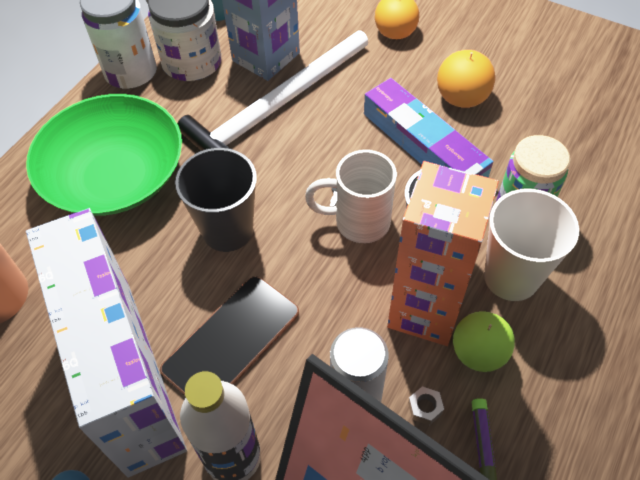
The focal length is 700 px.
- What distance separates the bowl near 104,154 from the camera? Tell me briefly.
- The depth of the bowl near 104,154 is 929 mm.
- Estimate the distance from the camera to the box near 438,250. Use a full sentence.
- The photo places the box near 438,250 at a depth of 628 mm.
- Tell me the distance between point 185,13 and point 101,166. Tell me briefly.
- The straight-line distance between point 185,13 and point 101,166 is 229 mm.
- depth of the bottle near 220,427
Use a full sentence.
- The camera is separated from the bottle near 220,427 by 579 mm.
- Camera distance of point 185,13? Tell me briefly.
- Point 185,13 has a depth from the camera of 916 mm.
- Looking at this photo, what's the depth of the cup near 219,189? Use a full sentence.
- The range from the camera to the cup near 219,189 is 848 mm.
